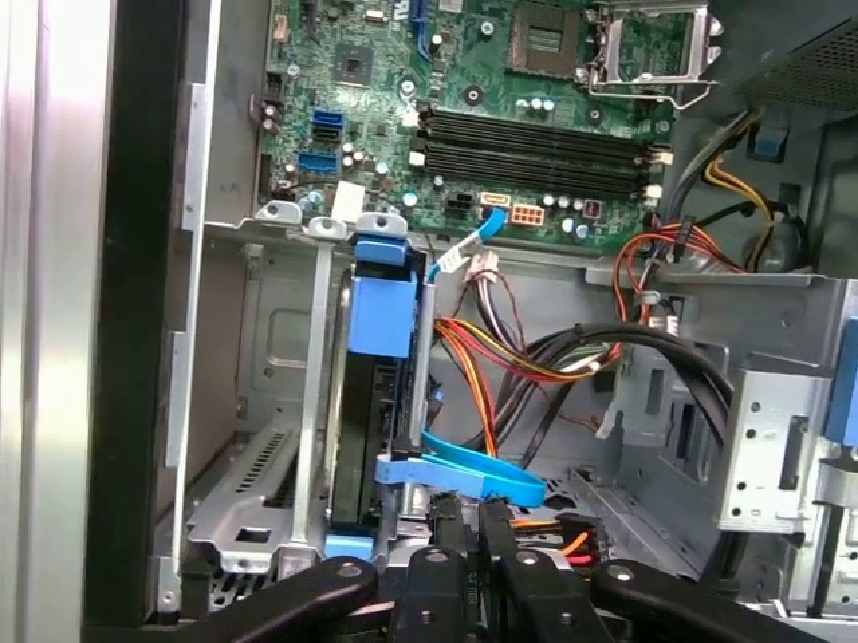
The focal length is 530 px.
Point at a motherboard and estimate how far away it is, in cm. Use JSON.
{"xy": [445, 106], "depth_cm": 31.7}
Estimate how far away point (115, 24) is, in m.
0.153
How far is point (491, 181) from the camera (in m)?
0.320
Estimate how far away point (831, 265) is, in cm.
32.8
